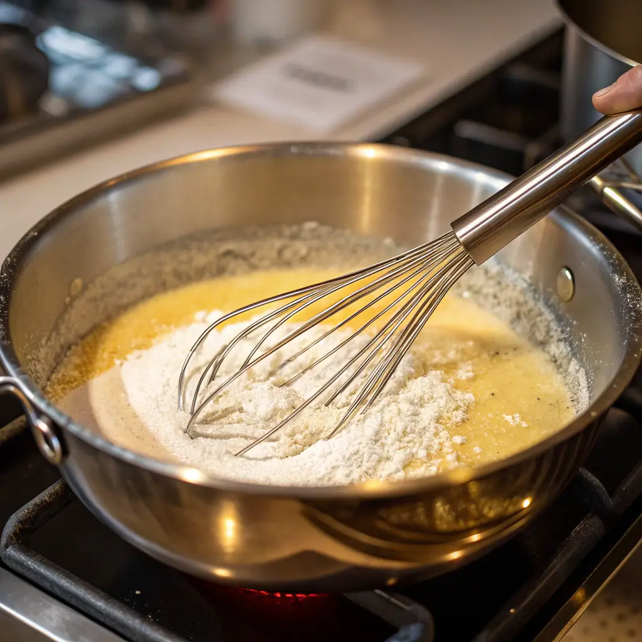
Work out how far the white flour located at (302, 440) is from the camera's viewpoint.
A: 51.3 centimetres
B: 109.7 centimetres
A

how far away is the point at (74, 342) from the camera in this shot
A: 115.1 centimetres
B: 224.0 centimetres
C: 435.8 centimetres
D: 59.2 centimetres
D

Pick the farther one: the point at (505, 271) or the point at (573, 544).
A: the point at (573, 544)
B: the point at (505, 271)
B

what depth is the point at (257, 353) at
A: 243.3 centimetres
B: 56.7 centimetres
C: 92.2 centimetres
D: 149.8 centimetres
B

Please estimate how far the white flour located at (302, 440) lies from the point at (74, 342).
A: 29.0 centimetres
B: 13.8 centimetres
B

Compute the norm of the vector from the point at (257, 353) to the point at (573, 544).
A: 25.5 centimetres
B: 16.1 centimetres
B

